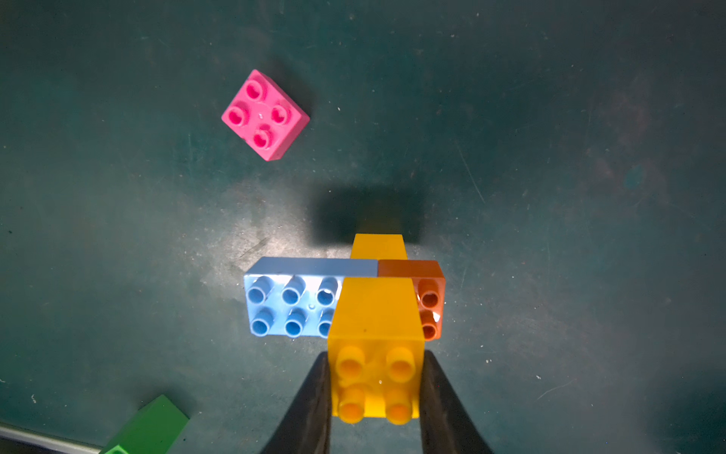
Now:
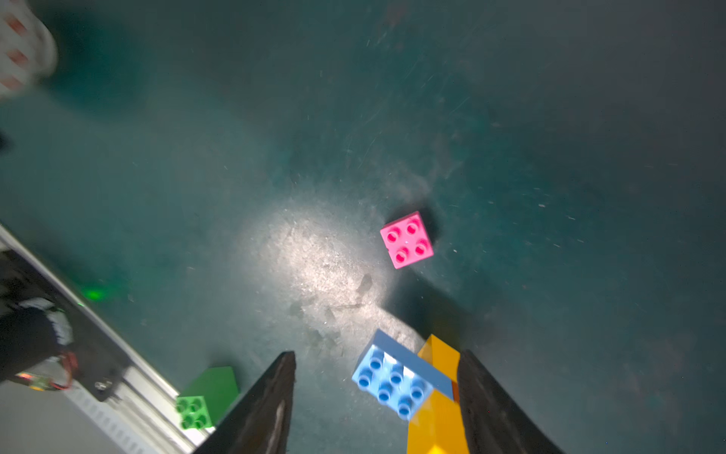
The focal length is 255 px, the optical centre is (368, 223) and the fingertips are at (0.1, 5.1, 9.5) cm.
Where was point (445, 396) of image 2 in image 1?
[365, 277]
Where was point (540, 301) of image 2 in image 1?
[467, 120]
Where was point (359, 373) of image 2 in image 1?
[252, 318]
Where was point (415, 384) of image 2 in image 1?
[320, 287]
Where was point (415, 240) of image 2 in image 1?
[271, 107]
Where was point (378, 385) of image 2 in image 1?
[284, 320]
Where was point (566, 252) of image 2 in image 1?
[467, 40]
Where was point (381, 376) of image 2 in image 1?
[279, 306]
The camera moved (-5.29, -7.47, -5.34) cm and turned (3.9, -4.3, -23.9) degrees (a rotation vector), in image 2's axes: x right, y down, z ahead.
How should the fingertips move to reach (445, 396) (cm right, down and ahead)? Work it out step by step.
Match in image 1: (365, 277)
Lens distortion: small, but non-square pixels can throw off triangulation
Estimated depth: about 17.5 cm
Right of the camera: about 5.3 cm
Down from the camera: about 11.1 cm
Offset = (right, down, depth) - fingertips = (5.3, 11.1, 17.5) - (0.1, 5.1, 9.5) = (5.2, 6.0, 8.0) cm
Would the fingertips close on that exact spot? no
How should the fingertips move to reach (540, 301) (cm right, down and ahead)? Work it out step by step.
Match in image 1: (467, 120)
Lens distortion: small, but non-square pixels can throw off triangulation
Estimated depth: about 20.5 cm
Right of the camera: about 13.8 cm
Down from the camera: about 5.9 cm
Offset = (right, down, depth) - fingertips = (13.8, 5.9, 20.5) - (0.1, 5.1, 9.5) = (13.7, 0.8, 11.0) cm
Would the fingertips close on that exact spot? no
